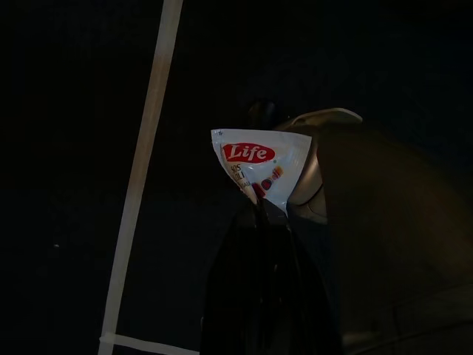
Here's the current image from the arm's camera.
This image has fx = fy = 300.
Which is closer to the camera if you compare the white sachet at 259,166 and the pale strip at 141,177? The white sachet.
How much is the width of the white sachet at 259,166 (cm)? 3.5 cm.
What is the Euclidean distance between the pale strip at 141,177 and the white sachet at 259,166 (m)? 0.578 m.
